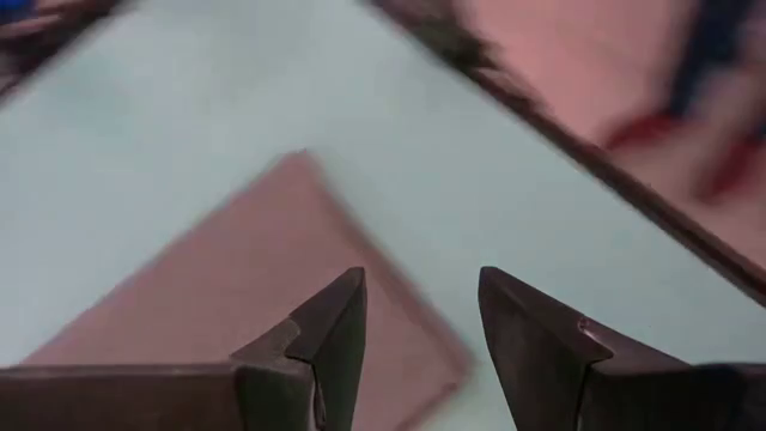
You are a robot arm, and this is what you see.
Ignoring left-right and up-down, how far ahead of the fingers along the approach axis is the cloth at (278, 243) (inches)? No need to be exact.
That'd be 7 in.
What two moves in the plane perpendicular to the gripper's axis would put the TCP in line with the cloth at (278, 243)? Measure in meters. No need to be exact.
The gripper should go 0.10 m to the left and 0.07 m down.
